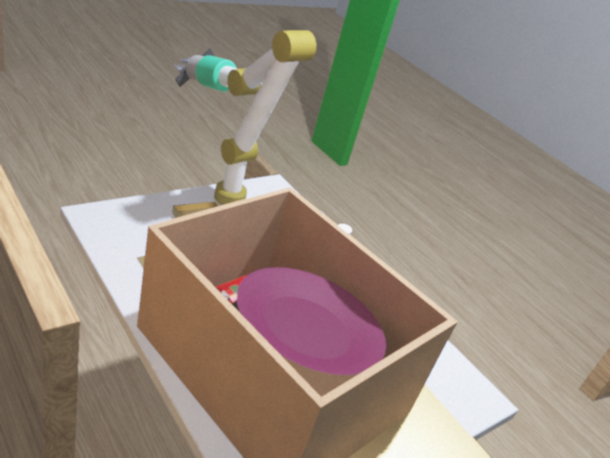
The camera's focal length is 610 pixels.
How long would a straight line from the plate near (x=312, y=321) to point (x=356, y=251) be?
Answer: around 14.7 cm
What distance is the plate near (x=312, y=321) from the camera at?
Answer: around 97.8 cm
Tell me the distance from the viewpoint to point (x=132, y=297).
Answer: around 112.4 cm
Depth reading at point (x=233, y=294)?
Answer: around 105.8 cm
Distance of point (x=356, y=251) from the lens?
Answer: around 103.9 cm
Please report the distance between the lens and point (x=319, y=381).
Answer: around 106.1 cm
